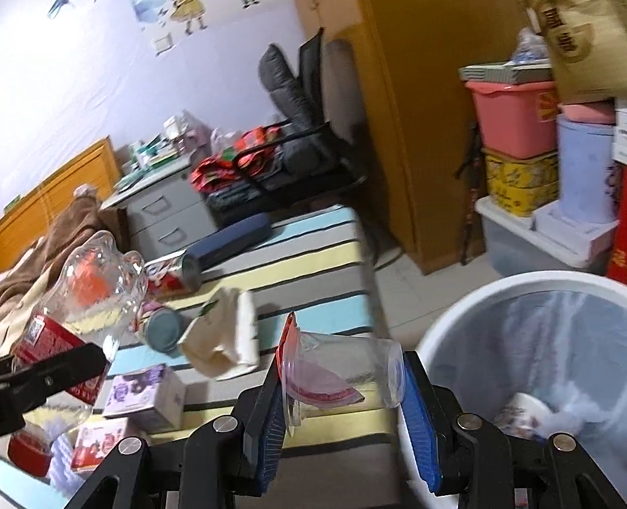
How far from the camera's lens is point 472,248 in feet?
3.330

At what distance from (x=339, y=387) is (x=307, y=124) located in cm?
89.1

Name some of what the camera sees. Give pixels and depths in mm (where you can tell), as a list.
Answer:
- clear plastic cup (345, 367)
- purple carton (143, 396): 226 mm
- white trash bin (562, 296): 224 mm
- white paper bag (223, 338): 283 mm

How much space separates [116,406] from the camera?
0.225 m

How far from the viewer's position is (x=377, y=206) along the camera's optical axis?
115.5cm

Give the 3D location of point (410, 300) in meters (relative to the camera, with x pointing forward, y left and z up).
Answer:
(0.996, -0.307, -0.143)

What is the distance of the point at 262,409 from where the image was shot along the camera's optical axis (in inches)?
3.16

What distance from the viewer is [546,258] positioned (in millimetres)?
674

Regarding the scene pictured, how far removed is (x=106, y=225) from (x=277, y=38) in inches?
43.20

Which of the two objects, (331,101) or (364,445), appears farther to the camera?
(331,101)

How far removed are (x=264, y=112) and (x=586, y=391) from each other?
155.1 centimetres

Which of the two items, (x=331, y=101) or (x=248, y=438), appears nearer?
(x=248, y=438)

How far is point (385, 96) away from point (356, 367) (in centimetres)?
82.9

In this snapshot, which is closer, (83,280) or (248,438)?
(248,438)

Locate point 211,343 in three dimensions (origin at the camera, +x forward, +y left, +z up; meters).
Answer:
(0.275, 0.093, -0.078)

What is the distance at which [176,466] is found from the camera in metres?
0.062

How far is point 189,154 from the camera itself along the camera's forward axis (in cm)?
115.2

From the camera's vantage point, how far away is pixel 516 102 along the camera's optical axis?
1.978 ft
